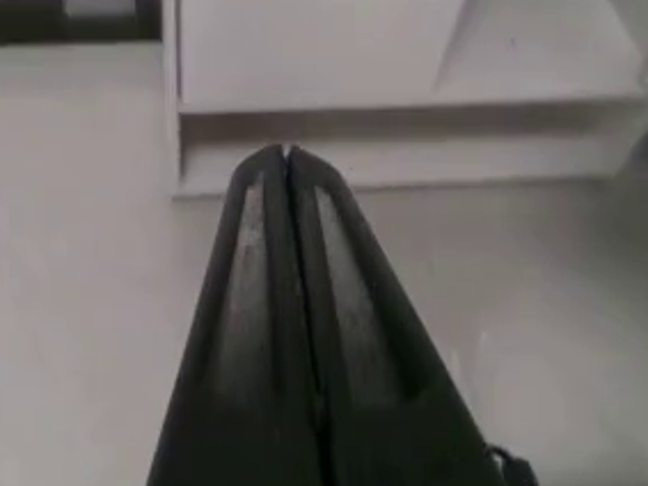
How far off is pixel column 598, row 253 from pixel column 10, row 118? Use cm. 61.5 centimetres
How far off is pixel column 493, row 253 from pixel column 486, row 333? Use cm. 9.0 centimetres
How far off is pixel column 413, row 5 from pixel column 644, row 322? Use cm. 39.1 centimetres
